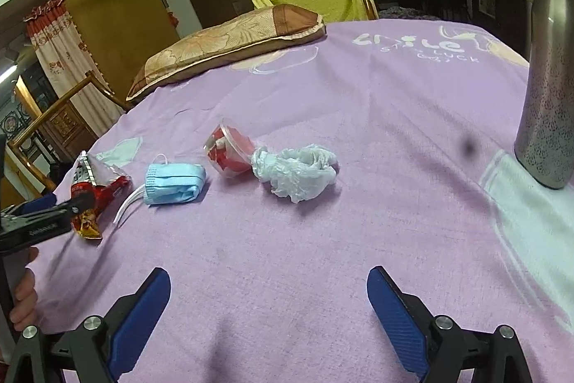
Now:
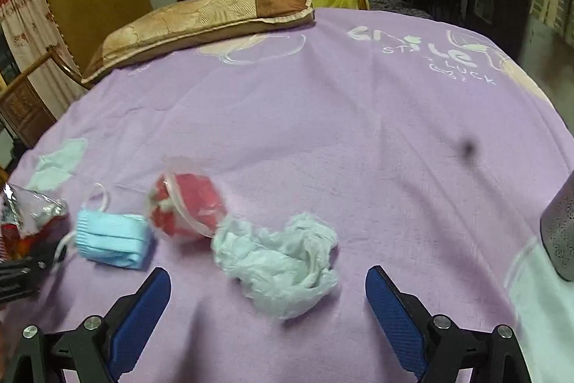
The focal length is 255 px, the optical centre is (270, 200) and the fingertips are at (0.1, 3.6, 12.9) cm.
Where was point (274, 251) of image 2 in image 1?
[292, 159]
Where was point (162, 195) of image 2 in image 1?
[218, 137]
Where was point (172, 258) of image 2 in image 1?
[221, 190]
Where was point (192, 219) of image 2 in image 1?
[238, 149]
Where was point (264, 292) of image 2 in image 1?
[283, 171]
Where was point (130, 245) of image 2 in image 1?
[191, 180]
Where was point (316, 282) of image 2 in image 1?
[319, 169]
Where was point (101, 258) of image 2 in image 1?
[164, 197]
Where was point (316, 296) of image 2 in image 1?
[321, 177]
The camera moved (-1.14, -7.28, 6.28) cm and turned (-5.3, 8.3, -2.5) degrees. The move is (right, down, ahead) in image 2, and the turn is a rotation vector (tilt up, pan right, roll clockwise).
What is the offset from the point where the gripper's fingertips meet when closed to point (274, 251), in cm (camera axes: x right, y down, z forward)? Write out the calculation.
In image 1: (292, 159)
Lens distortion: small
With the camera's turn undone = (292, 159) rotated by (5.3, -8.3, 2.5) degrees = (257, 135)
Shift in y = 135 - 251 = -116 px
Pixels from centre = 135 - 200 = -65 px
Depth = (focal length × move down - pixels from centre × move ahead) / shift = (255 × (-7.28) - (-65) × 6.28) / (-116) = (-1856.4 - (-408.2)) / (-116) = -1448.2 / (-116) = 12.5 cm
Right of the camera = (x - centre x) × depth / focal length = (274 - 270) × 12.5 / 255 = 0.2 cm
Down from the camera = (y - centre y) × depth / focal length = (251 - 200) × 12.5 / 255 = 2.5 cm
Offset = (right, down, depth) - fingertips = (0.2, 2.5, 12.5) - (0.1, 3.6, 12.9) = (0.1, -1.1, -0.4) cm
Between the fingers? maybe
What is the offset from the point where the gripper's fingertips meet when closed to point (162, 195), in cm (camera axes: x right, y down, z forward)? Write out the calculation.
In image 1: (218, 137)
Lens distortion: small
With the camera's turn undone = (218, 137) rotated by (5.3, -8.3, 2.5) degrees = (179, 105)
Shift in y = 105 - 195 = -90 px
Pixels from centre = 105 - 200 = -95 px
Depth = (focal length × move down - pixels from centre × move ahead) / shift = (255 × (-7.28) - (-95) × 6.28) / (-90) = (-1856.4 - (-596.6)) / (-90) = -1259.8 / (-90) = 14.0 cm
Right of the camera ≈ -6.4 cm
Down from the camera ≈ -0.3 cm
Offset = (right, down, depth) - fingertips = (-6.4, -0.3, 14.0) - (0.1, 3.6, 12.9) = (-6.5, -3.9, 1.1) cm
Between the fingers? no
